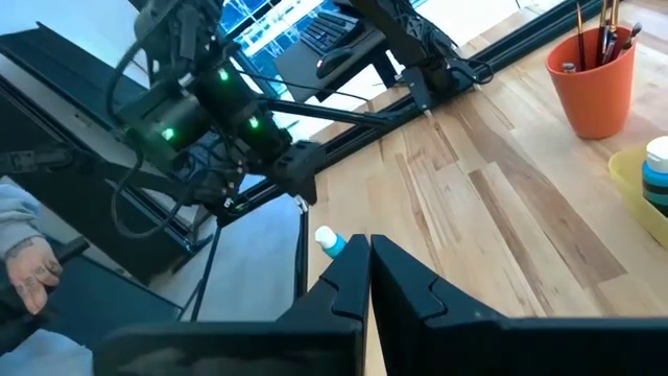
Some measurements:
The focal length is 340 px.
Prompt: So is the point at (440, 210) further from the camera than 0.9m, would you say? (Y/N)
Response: N.

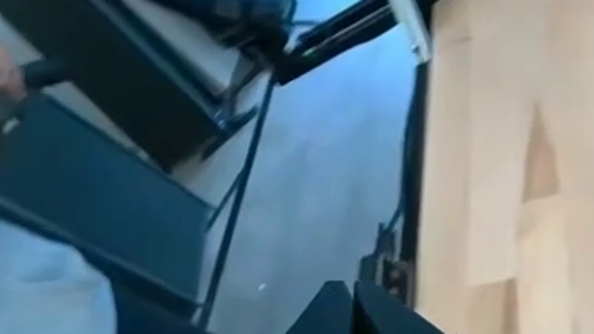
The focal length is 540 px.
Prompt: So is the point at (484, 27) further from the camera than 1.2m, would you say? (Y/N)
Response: N.

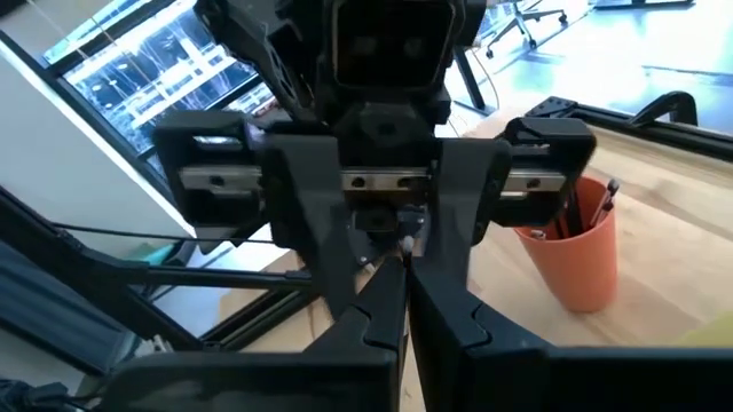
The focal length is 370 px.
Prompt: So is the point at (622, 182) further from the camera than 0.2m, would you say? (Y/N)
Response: Y.

